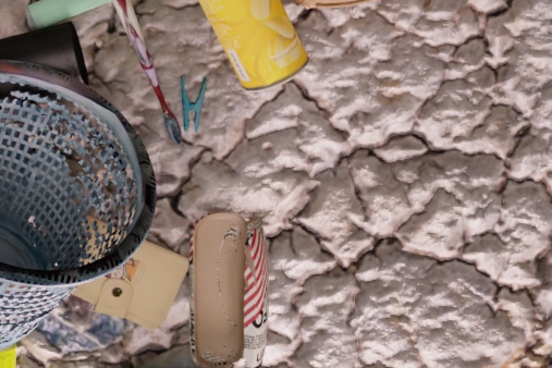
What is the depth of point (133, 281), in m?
0.975
